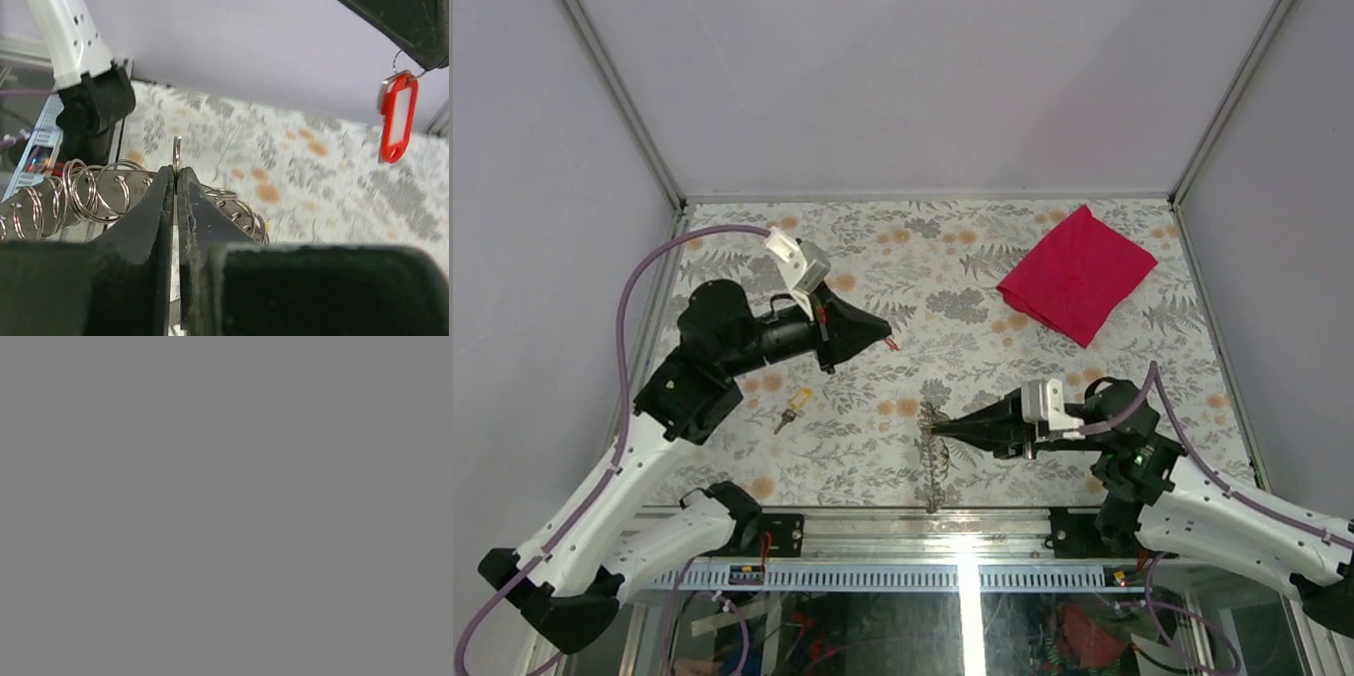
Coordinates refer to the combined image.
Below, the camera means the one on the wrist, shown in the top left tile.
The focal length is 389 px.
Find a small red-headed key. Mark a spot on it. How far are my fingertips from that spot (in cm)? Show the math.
Where the fingertips would meet: at (177, 175), depth ≈ 14.9 cm
Small red-headed key: at (396, 120), depth ≈ 19.1 cm
Forward = object depth - fingertip depth = 19.1 - 14.9 = 4.2 cm
Right of the fingertips ≈ 10.8 cm
Down from the fingertips ≈ -2.2 cm
Distance = √(forward² + right² + down²) = √(4.2² + 10.8² + (-2.2)²) = 11.8 cm
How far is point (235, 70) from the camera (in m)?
0.82
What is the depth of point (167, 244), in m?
0.08
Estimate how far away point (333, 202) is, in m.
0.61
